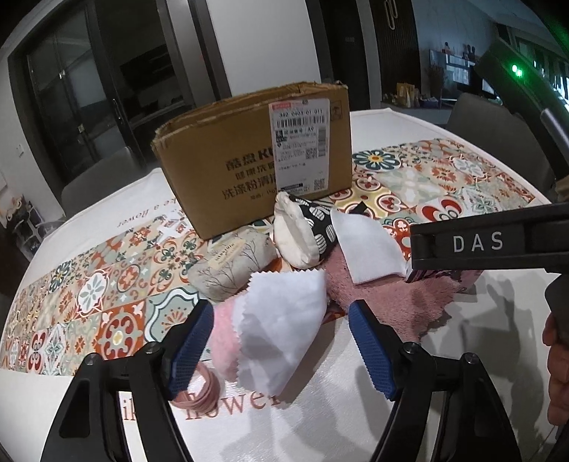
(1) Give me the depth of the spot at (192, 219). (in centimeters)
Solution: 26.9 cm
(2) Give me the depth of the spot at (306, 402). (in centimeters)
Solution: 13.7 cm
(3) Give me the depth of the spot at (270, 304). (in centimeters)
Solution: 14.6 cm
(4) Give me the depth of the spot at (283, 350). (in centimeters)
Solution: 13.3 cm
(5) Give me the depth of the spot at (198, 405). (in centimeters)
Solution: 13.0 cm
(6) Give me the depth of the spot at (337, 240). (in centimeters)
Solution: 22.7 cm
